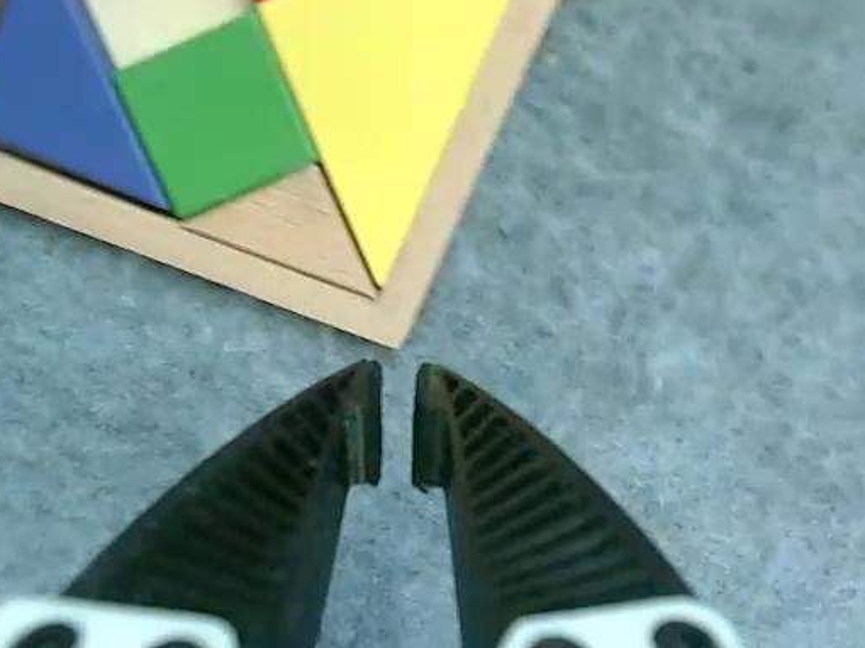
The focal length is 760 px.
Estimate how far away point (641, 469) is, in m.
0.20
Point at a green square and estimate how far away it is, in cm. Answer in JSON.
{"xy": [211, 104], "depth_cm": 16.7}
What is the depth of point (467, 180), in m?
0.17
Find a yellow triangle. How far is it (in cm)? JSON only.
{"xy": [384, 38], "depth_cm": 16.3}
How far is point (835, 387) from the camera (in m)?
0.19
